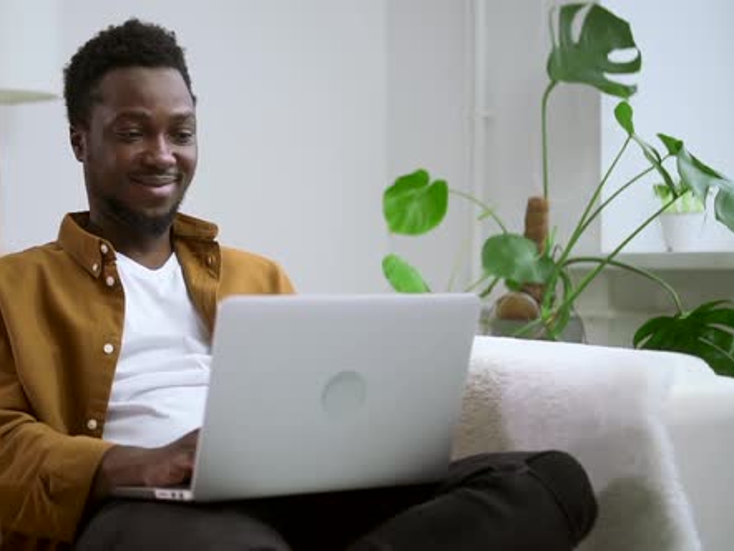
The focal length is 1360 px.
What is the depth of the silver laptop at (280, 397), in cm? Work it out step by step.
Opposite edges: (125, 492), (476, 296)
Physical size ≈ 38.4 cm
Size in pixels = sqrt((476 - 125)^2 + (492 - 296)^2) = 402 px
Depth = focal length * physical size / size in pixels = 1360 * 38.4 / 402 = 129.9 cm
